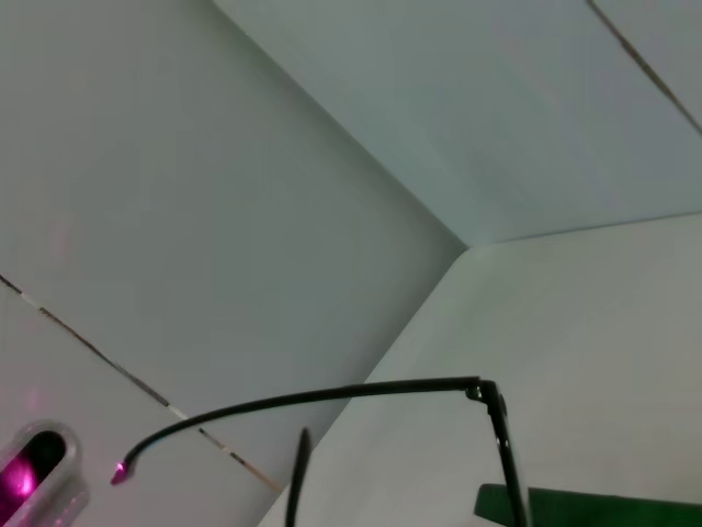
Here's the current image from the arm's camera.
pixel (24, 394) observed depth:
66.1 centimeters
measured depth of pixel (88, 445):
68.3 centimeters
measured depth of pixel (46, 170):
66.3 centimeters
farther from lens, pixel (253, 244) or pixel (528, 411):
Pixel (253, 244)
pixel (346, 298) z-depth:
78.6 centimeters
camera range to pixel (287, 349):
76.0 centimeters
